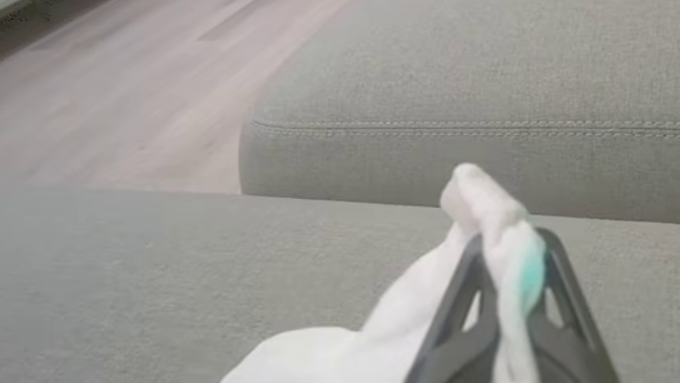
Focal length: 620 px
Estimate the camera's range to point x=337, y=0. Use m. 1.88 metres
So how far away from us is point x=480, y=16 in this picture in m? 0.52 metres
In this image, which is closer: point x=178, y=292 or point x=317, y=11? point x=178, y=292
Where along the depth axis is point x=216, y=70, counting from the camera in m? 1.70 metres
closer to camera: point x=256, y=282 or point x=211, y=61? point x=256, y=282
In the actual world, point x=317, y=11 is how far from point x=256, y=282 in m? 1.64 metres
